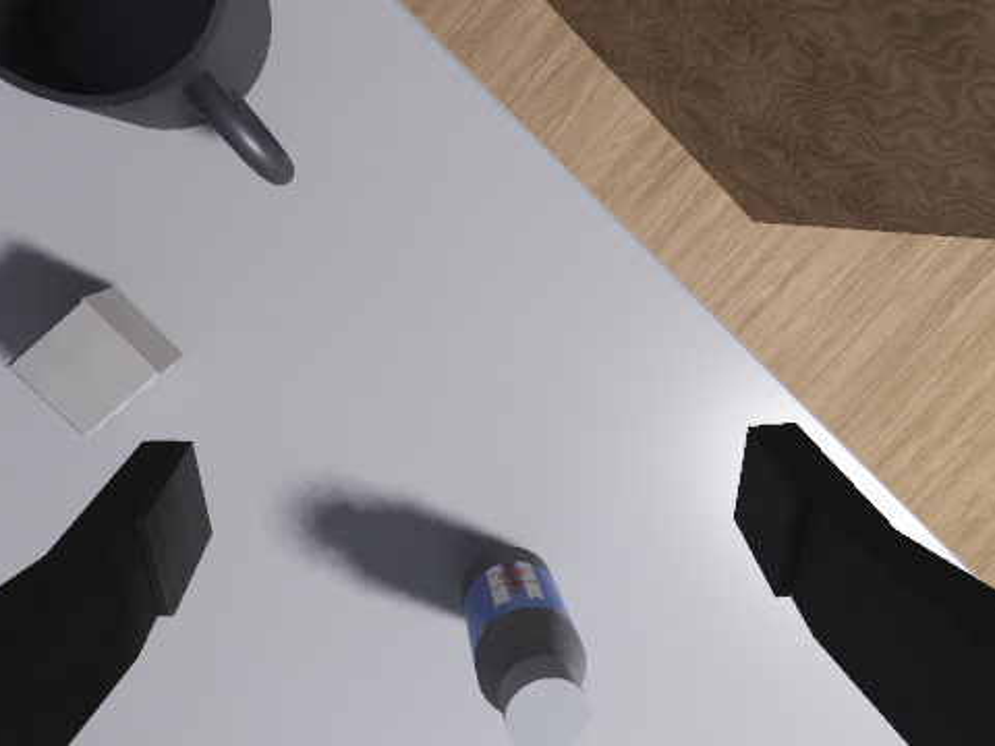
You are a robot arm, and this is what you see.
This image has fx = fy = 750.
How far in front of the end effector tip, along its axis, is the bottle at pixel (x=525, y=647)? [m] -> 0.093
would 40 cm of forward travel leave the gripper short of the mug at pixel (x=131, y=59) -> Nope
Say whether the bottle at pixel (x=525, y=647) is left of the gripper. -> Nope
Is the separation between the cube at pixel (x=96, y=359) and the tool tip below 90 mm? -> Nope
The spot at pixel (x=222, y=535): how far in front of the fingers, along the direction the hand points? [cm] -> 15.3
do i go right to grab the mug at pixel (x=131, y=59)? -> Nope
